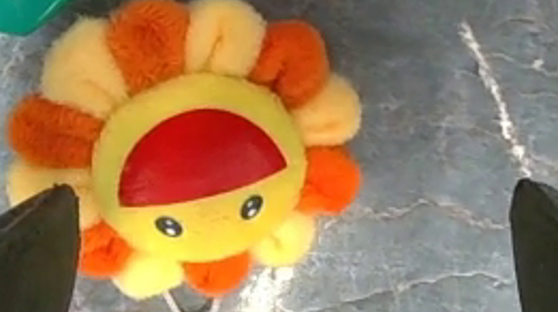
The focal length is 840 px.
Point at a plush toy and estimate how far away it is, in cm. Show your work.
Location: (197, 120)
Edge pixels: (11, 147), (343, 147)
Span in pixels = 343 - 11 = 332 px
Actual span ≈ 6.2 cm
Distance from the camera = focal length × actual span / span in pixels = 840 × 6.2 / 332 = 15.7 cm
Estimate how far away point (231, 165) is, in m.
0.153
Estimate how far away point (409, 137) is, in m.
0.179
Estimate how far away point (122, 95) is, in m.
0.146
